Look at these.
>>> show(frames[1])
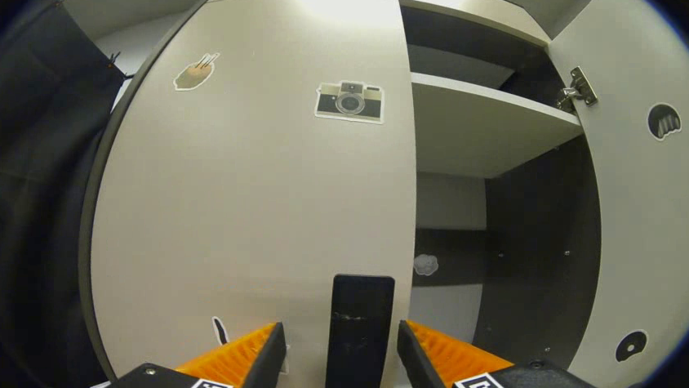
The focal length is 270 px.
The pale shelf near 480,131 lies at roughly 0.269 metres from the camera.
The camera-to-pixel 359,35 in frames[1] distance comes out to 0.206 metres.
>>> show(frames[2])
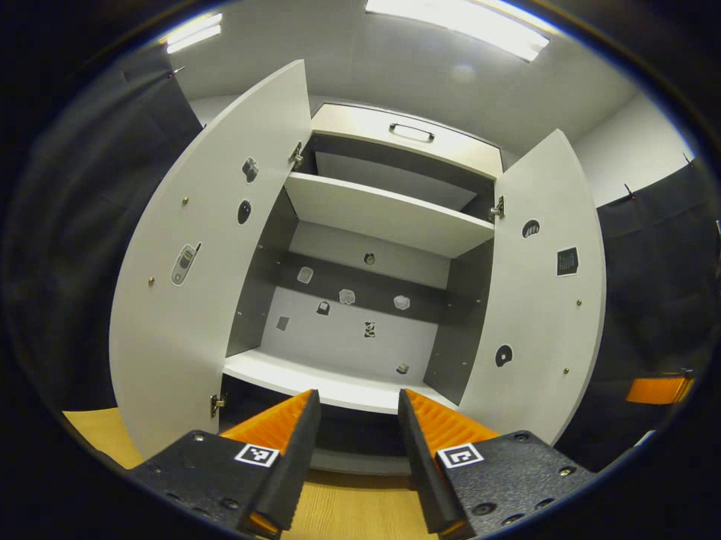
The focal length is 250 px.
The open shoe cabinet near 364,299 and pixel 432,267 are 0.235 metres apart.
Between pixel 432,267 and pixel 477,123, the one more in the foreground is pixel 432,267.
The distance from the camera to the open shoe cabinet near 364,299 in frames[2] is 0.702 metres.
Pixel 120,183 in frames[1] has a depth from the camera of 0.156 metres.
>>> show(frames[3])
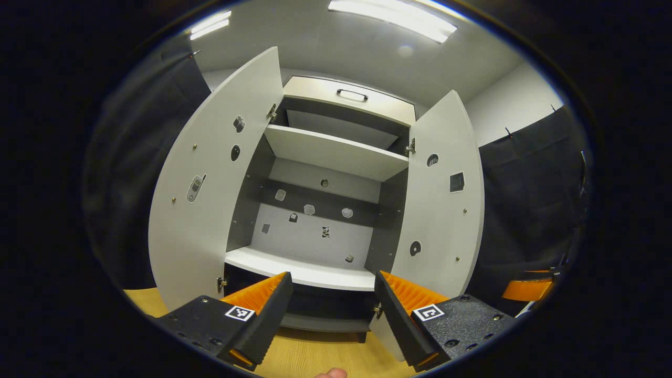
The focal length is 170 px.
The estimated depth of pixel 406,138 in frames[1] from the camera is 0.176 metres.
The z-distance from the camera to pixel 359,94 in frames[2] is 1.351 metres.
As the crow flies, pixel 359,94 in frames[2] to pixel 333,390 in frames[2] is 2.014 metres.
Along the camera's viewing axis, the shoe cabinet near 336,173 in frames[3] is 0.736 metres out.
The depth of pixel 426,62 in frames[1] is 0.343 metres.
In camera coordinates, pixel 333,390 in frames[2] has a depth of 0.423 metres.
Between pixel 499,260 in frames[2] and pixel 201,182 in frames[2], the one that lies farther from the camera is pixel 499,260 in frames[2].
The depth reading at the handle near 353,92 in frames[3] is 0.496 metres.
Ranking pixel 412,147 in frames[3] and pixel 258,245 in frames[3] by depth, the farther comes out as pixel 258,245 in frames[3].
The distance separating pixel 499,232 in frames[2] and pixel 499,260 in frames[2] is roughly 0.070 metres.
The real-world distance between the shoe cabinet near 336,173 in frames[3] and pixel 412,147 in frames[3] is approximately 0.372 metres.
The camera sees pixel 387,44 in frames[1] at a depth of 0.203 metres.
